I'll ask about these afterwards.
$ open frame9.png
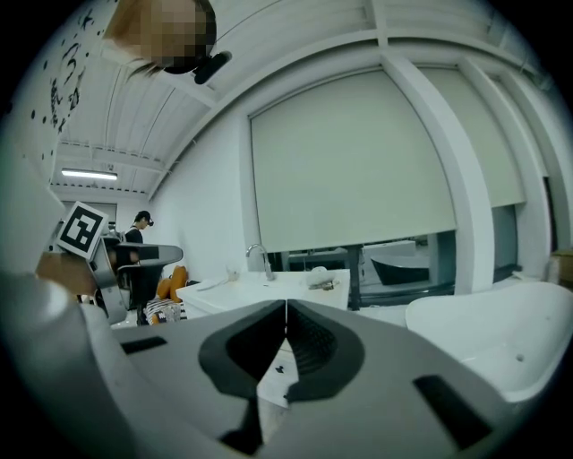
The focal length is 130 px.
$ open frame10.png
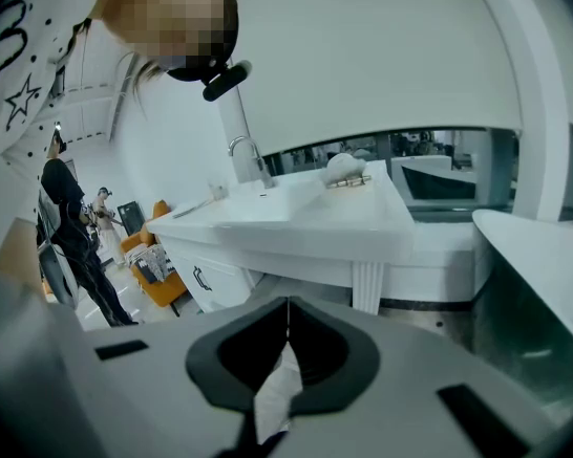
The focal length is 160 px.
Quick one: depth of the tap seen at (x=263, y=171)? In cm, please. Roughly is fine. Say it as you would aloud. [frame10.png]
Sixty-five centimetres
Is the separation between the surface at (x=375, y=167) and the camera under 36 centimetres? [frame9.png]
No
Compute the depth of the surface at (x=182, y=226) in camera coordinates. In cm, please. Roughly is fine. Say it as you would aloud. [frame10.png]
Forty-one centimetres
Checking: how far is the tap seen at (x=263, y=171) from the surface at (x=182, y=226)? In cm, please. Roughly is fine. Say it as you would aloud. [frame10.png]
Forty centimetres
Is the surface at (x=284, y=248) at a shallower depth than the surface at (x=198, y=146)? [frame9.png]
Yes
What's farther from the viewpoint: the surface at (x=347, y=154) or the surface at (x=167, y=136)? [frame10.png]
The surface at (x=167, y=136)
